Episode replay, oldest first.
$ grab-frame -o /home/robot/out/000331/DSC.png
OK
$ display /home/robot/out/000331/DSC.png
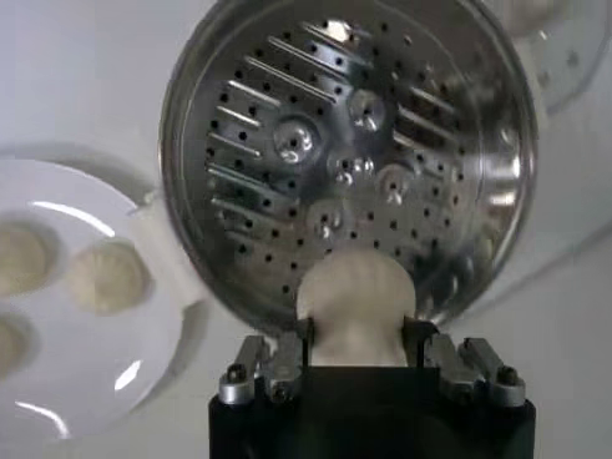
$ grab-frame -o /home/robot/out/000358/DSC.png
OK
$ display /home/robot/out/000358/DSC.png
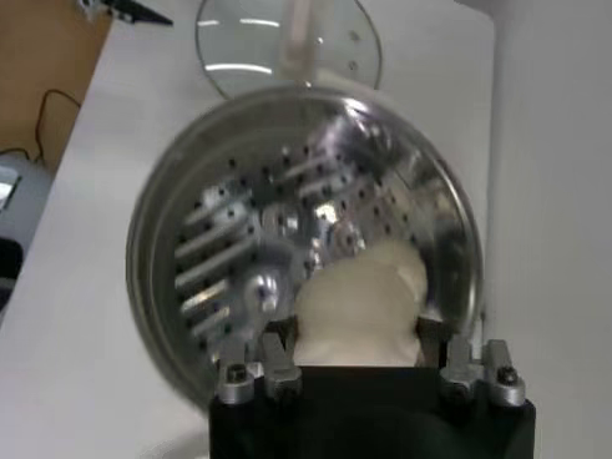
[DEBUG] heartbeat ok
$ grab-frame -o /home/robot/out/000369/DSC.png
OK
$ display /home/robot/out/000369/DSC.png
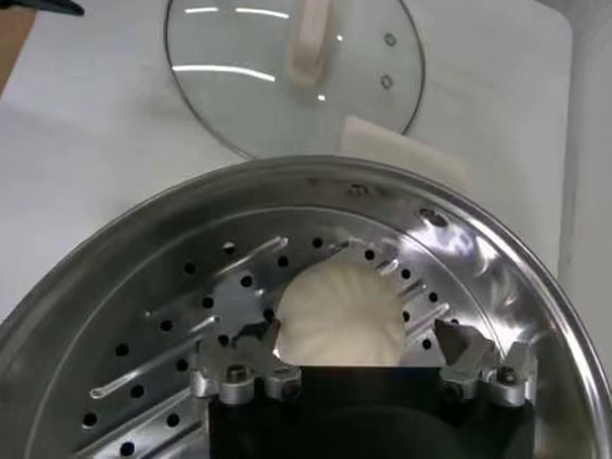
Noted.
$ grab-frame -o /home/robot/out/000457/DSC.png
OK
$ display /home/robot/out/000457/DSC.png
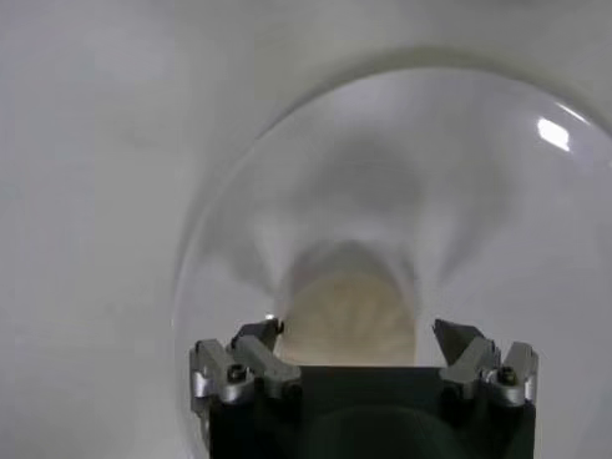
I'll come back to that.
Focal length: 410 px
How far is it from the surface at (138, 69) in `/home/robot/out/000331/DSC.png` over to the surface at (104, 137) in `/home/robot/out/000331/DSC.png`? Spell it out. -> Eight centimetres.
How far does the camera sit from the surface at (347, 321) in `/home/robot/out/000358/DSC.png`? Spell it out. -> Twenty-three centimetres.
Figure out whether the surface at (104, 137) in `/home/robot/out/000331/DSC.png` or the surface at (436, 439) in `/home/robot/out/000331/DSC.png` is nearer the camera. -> The surface at (436, 439) in `/home/robot/out/000331/DSC.png`.
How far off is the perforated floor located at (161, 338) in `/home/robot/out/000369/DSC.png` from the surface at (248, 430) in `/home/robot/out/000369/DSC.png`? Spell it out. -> Thirteen centimetres.
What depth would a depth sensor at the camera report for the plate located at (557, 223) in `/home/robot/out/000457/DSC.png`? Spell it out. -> Twenty-four centimetres.
